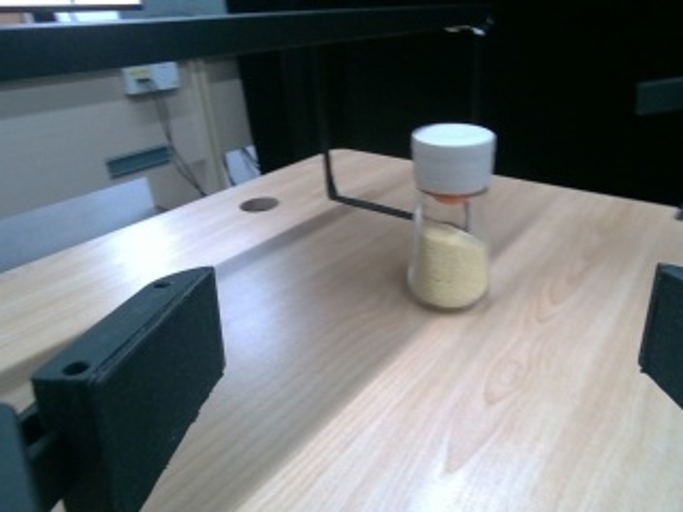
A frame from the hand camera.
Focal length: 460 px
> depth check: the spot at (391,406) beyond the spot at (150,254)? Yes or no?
No.
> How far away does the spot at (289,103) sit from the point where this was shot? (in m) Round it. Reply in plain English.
It's 1.72 metres away.
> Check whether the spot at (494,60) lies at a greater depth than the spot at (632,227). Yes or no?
Yes.
